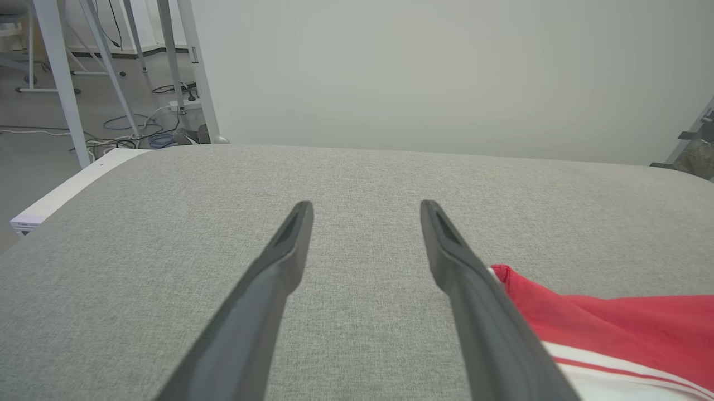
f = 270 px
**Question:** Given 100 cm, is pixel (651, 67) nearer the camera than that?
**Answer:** Yes

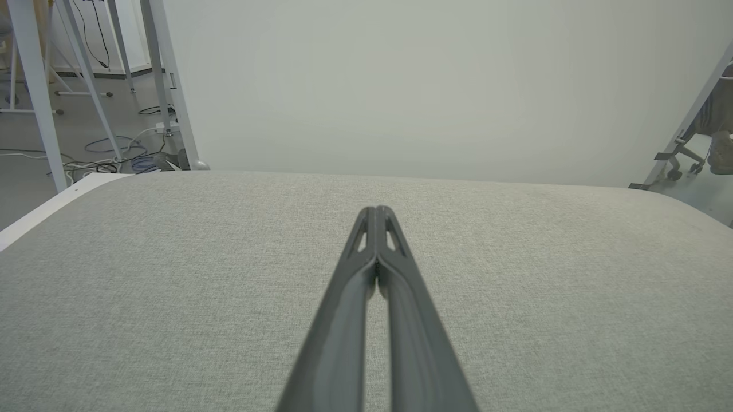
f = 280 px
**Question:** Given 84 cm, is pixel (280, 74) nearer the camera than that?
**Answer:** Yes

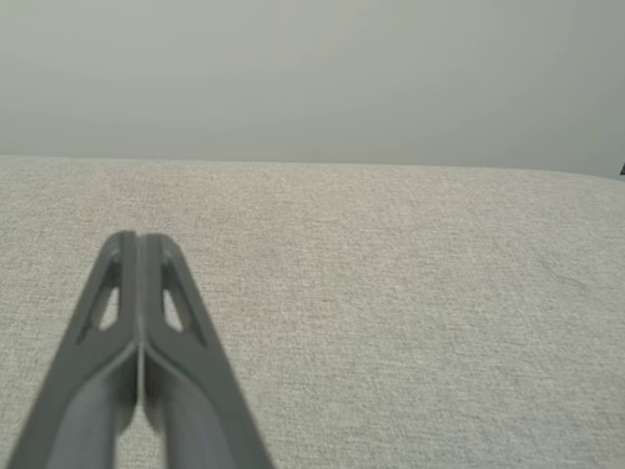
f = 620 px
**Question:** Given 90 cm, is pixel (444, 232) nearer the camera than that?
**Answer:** Yes

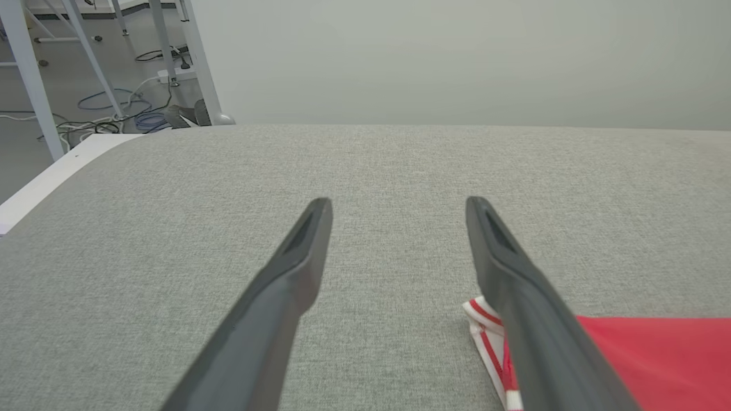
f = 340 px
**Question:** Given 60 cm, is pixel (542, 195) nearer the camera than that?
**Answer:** Yes

